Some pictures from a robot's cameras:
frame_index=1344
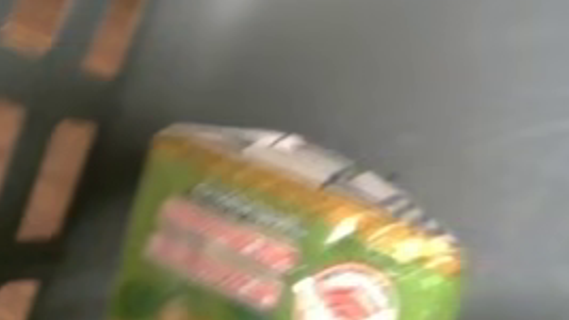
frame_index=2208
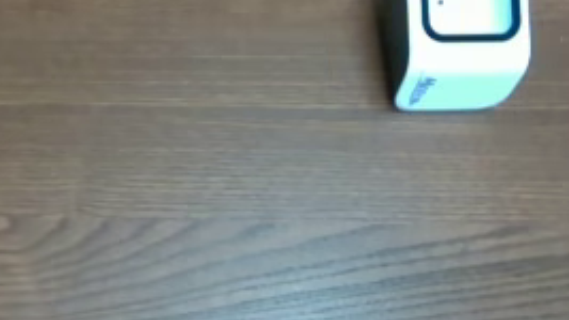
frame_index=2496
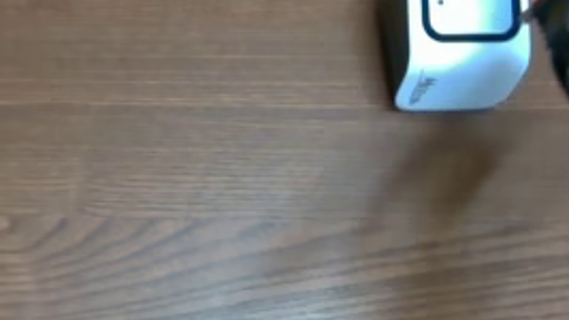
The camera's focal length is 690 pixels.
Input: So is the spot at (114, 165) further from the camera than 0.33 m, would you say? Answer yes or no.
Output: Yes
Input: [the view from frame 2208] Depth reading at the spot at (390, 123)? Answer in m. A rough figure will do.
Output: 0.55 m
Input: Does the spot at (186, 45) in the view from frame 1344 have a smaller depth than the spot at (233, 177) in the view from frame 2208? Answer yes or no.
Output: Yes
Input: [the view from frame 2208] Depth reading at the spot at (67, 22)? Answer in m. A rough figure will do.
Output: 0.53 m
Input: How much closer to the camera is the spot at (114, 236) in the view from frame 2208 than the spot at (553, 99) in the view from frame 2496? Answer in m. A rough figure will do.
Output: 0.11 m
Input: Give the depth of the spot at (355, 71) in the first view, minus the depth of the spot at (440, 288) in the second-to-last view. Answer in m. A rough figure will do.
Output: -0.34 m
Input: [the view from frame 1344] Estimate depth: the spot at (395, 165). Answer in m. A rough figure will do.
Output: 0.15 m
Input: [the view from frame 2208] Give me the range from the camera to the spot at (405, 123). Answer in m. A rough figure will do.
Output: 0.55 m
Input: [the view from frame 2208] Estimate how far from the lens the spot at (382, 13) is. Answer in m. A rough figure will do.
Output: 0.59 m
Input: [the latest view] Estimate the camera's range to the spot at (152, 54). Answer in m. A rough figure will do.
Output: 0.53 m
